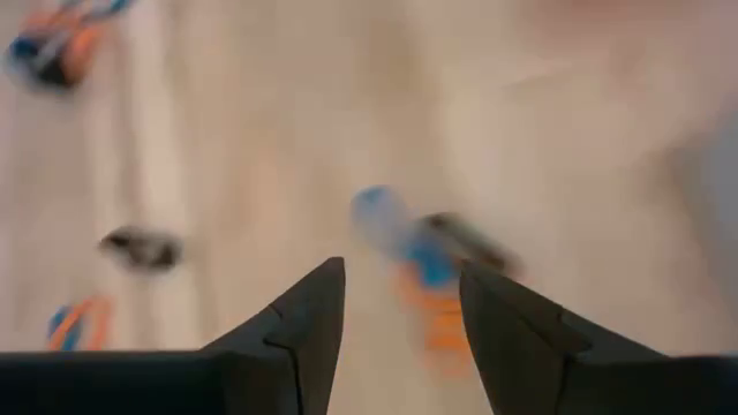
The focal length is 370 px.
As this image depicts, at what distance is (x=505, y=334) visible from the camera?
0.257ft

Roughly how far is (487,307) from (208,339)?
23.5cm

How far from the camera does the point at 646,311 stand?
0.200 metres

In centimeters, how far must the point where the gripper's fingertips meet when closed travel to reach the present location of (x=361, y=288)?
13.6

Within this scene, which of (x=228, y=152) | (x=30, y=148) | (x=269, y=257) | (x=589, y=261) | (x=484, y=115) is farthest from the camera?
(x=30, y=148)

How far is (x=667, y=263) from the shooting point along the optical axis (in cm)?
20.1

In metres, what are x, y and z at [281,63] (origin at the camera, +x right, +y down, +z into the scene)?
(-0.067, -0.110, 0.283)

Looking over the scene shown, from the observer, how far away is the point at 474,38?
0.248 meters

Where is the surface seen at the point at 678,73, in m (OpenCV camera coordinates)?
(0.178, -0.079, 0.214)

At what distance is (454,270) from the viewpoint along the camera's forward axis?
0.733 ft

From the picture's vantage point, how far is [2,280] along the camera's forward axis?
12.54 inches

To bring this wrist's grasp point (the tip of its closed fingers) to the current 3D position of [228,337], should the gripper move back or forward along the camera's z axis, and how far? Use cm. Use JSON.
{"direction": "back", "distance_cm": 4.7}

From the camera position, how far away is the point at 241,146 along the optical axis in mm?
280

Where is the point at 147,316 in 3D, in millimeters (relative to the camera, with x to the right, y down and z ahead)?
(-167, 80, 277)

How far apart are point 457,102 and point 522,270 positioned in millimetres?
114

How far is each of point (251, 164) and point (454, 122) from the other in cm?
14.8

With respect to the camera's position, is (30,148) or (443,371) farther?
(30,148)

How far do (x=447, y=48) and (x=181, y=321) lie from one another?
26.8 cm

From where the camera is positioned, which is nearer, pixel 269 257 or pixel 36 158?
pixel 269 257

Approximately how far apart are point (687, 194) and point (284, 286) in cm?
24.6

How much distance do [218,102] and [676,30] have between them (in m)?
0.309

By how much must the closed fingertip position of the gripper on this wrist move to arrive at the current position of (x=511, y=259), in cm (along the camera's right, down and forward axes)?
(7.3, 1.1, 11.2)

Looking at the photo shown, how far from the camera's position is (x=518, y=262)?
0.721ft

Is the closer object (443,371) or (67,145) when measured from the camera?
(443,371)

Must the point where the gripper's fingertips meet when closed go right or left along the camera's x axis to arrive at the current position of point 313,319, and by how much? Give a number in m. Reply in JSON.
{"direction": "left", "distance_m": 0.021}

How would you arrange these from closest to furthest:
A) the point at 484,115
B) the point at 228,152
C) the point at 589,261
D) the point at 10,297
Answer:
the point at 589,261, the point at 484,115, the point at 228,152, the point at 10,297

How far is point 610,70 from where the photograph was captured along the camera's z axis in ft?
0.734
